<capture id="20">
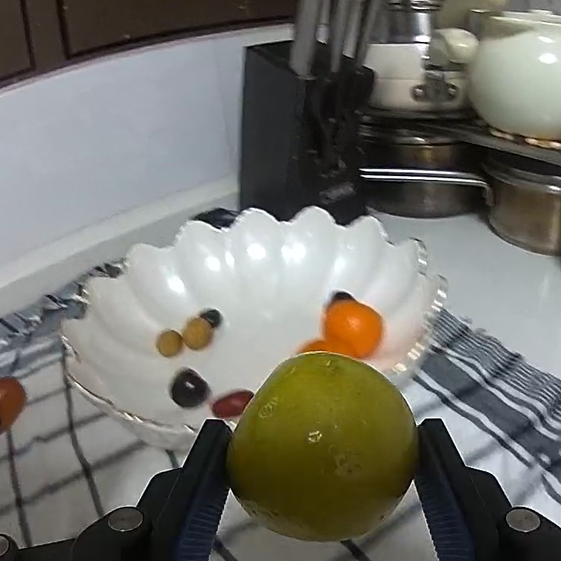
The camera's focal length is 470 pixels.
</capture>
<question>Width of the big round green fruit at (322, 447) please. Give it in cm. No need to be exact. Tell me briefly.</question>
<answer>About 4 centimeters, judging by the image.</answer>
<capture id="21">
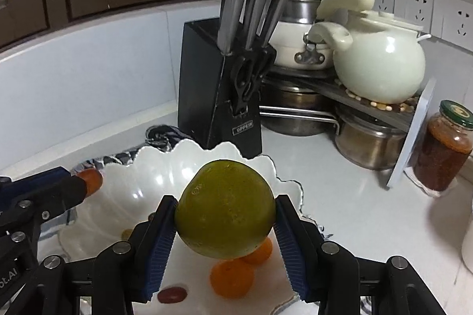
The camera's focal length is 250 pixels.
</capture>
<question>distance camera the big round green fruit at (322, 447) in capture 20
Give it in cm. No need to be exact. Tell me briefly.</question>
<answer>Maybe 10 centimeters.</answer>
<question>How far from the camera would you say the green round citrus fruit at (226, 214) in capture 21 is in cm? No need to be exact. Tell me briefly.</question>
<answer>Approximately 10 centimeters.</answer>
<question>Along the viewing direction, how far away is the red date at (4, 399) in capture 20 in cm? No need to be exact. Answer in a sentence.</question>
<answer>I'd estimate 14 centimeters.</answer>
